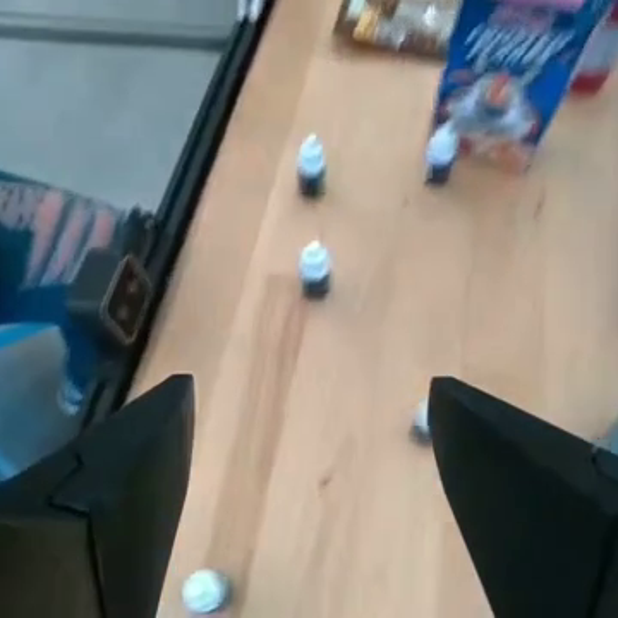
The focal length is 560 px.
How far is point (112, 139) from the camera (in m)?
1.534
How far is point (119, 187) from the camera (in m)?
1.446
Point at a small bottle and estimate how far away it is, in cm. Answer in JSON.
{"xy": [311, 153], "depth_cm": 36.9}
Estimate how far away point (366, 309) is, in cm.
35.4
